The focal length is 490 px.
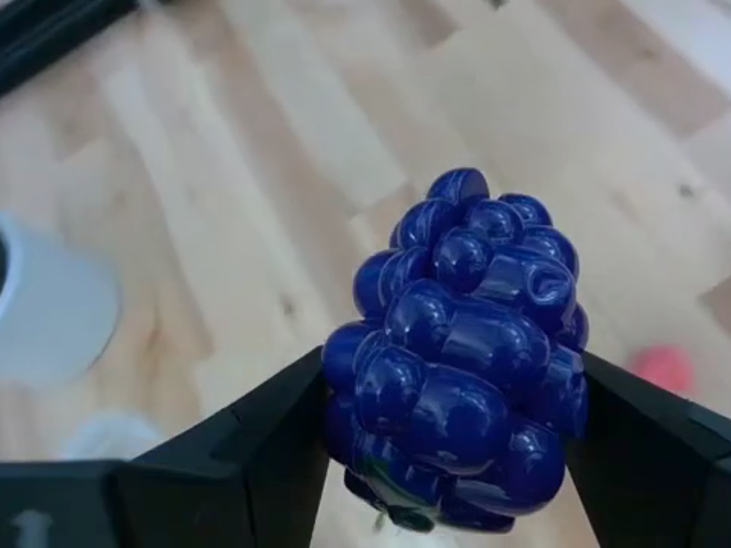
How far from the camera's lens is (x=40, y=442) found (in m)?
0.321

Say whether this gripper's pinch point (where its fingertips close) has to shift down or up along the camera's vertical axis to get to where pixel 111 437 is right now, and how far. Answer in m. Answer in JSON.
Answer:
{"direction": "down", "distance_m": 0.061}

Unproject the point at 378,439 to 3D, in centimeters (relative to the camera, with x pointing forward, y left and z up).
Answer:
(7.8, -0.2, -2.6)

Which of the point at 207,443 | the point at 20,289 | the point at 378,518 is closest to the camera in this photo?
the point at 207,443

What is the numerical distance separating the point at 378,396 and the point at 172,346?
0.271 m

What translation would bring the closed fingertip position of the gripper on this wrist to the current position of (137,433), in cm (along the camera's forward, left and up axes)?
(13.6, 12.7, -5.7)

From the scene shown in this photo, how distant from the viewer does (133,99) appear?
40.1 cm

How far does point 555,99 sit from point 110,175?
32.0 cm

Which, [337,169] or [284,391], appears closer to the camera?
[284,391]

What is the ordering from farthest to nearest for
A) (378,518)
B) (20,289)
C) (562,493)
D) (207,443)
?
(20,289) → (378,518) → (562,493) → (207,443)

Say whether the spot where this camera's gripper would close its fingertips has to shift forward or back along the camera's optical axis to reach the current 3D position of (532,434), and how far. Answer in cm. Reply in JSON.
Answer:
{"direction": "back", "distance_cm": 3.4}

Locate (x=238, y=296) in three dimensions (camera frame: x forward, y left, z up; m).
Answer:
(0.315, 0.079, -0.014)

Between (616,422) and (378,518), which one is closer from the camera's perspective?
(616,422)

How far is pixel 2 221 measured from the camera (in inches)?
11.33

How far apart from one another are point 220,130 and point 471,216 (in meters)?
0.313

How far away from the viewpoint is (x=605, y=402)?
7.8 centimetres

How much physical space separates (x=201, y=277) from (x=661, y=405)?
11.69 inches

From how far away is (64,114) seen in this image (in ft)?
1.369

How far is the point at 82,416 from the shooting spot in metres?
0.318

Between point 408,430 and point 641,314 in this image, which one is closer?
point 408,430

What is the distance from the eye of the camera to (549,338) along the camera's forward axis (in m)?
0.081

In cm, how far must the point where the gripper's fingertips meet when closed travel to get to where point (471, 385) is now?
3.6

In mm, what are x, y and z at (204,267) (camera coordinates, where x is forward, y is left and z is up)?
(329, 104, 4)

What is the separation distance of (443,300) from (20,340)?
287 millimetres

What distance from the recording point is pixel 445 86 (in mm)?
322

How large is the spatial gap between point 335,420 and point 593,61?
30.0 cm

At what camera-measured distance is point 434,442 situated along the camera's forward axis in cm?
7.1
